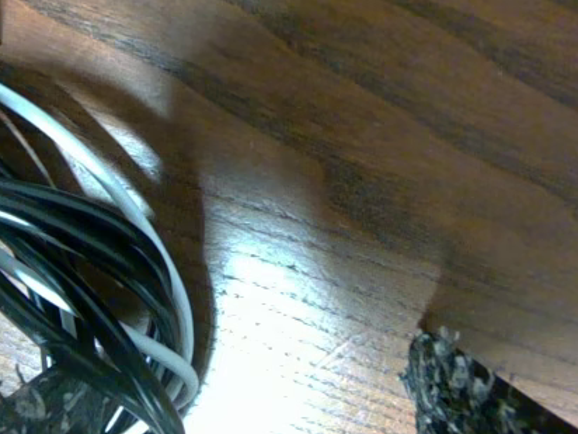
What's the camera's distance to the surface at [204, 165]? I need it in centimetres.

Approximately 8.4 cm.

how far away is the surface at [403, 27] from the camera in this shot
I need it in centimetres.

That's 7.4 cm.

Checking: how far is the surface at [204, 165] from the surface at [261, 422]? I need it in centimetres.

Roughly 6.3 cm.

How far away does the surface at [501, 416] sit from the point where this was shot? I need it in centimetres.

The camera is 6.6 cm from the surface at [501, 416].

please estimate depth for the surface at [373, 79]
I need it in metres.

It's 0.077 m away.

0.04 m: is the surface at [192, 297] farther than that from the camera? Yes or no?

Yes.

